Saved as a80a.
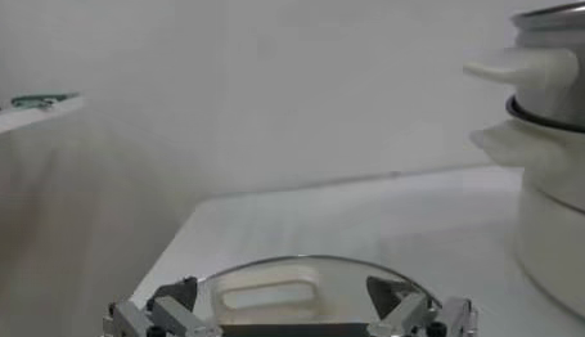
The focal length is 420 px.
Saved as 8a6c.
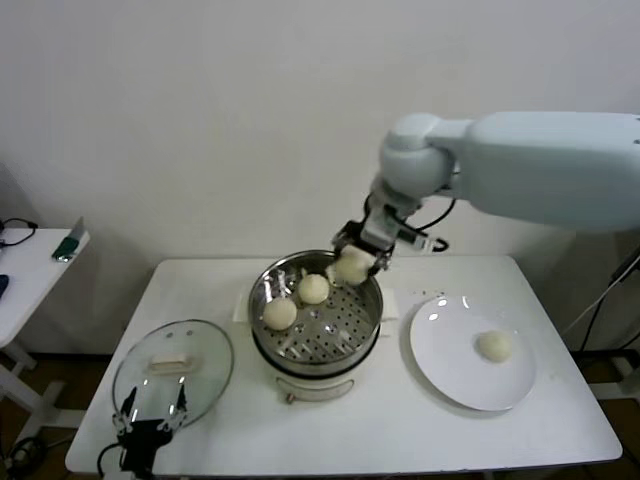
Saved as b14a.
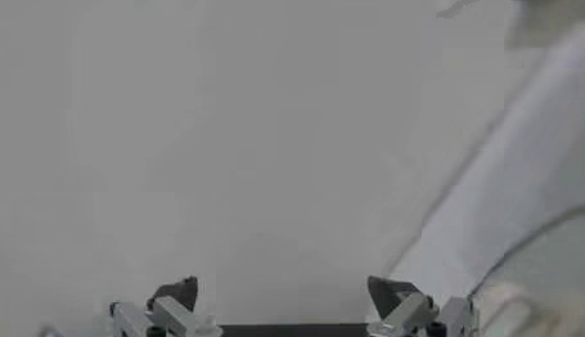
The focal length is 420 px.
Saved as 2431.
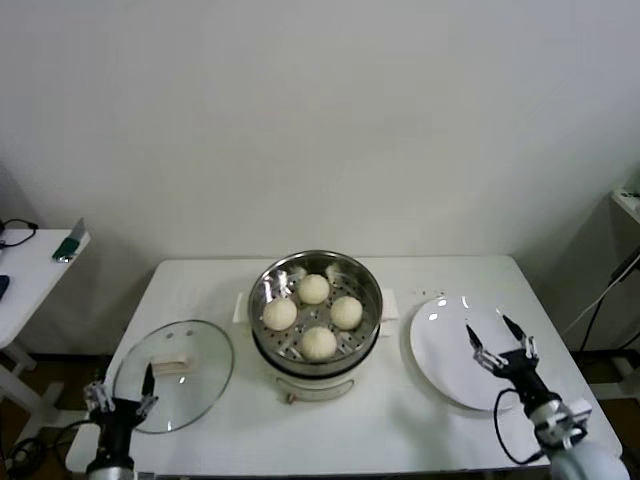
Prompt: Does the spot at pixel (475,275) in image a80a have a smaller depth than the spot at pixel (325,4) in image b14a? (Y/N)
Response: Y

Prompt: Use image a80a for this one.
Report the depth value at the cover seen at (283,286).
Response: 31.3 centimeters

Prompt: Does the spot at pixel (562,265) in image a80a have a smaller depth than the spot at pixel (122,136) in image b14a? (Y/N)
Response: Y

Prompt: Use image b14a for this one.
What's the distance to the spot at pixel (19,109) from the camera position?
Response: 70.0 centimeters

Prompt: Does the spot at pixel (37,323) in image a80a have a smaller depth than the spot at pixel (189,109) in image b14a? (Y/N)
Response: N

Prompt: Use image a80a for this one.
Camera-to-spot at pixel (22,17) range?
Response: 66.3 centimeters

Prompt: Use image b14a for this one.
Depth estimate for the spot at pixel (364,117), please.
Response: 64.8 centimeters

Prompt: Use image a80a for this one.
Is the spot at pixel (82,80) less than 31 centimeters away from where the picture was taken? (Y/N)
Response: N

